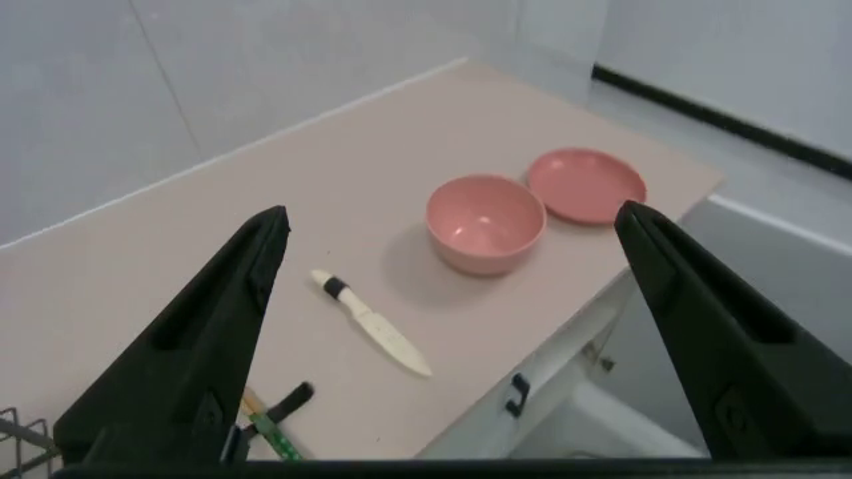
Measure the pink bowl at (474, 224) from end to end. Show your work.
Physical size: about 14.5 cm
Opposite edges: (427, 224), (545, 224)
Size in pixels = 545 - 427 = 118 px
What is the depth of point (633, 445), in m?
1.14
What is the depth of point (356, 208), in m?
0.67
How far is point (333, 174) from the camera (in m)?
0.74
